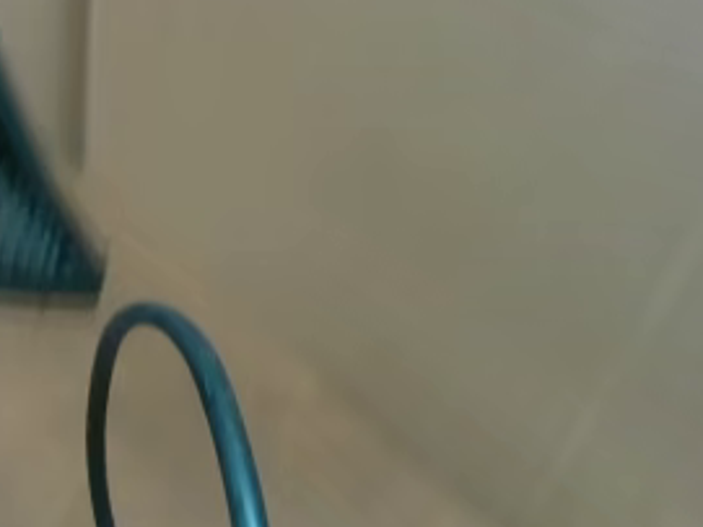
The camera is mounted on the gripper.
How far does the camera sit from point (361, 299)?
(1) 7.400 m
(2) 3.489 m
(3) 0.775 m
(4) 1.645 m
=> (3)
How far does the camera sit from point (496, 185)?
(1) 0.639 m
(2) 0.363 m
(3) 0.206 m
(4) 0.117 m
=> (1)
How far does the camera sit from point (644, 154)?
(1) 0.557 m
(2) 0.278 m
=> (1)
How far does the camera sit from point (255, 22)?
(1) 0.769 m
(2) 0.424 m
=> (1)
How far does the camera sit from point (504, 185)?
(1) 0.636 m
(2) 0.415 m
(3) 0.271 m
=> (1)
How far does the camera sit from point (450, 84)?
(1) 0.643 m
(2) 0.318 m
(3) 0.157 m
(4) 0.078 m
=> (1)
